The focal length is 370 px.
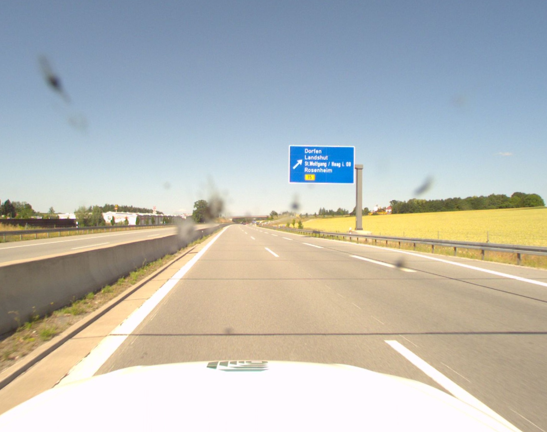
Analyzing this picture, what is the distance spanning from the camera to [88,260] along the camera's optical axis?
774cm

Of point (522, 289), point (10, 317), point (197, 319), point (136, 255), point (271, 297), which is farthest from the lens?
point (136, 255)

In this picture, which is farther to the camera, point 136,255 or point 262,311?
point 136,255

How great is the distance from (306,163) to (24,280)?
119 feet

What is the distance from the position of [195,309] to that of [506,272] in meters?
10.5

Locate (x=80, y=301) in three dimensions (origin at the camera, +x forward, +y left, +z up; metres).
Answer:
(6.18, 3.39, -1.48)

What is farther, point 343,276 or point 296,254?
point 296,254

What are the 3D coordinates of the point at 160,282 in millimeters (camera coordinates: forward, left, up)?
(9295, 2932, -1679)

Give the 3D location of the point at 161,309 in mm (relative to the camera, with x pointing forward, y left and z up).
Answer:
(6386, 1994, -1621)

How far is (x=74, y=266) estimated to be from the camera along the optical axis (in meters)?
7.06

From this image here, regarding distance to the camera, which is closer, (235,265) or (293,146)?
(235,265)

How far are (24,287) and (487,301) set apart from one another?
8.16 metres

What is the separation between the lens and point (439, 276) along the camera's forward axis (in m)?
11.2

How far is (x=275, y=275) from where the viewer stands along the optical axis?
10.7m

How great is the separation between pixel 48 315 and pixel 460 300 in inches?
293

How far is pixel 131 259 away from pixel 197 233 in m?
19.3

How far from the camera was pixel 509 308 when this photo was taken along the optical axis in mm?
7053

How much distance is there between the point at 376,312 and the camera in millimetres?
6483

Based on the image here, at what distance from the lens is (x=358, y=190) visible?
41005 mm

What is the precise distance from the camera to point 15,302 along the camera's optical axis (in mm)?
4937

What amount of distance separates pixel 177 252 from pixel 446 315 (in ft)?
46.9

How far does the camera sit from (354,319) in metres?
5.99

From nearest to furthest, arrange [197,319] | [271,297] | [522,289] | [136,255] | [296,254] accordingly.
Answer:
[197,319], [271,297], [522,289], [136,255], [296,254]
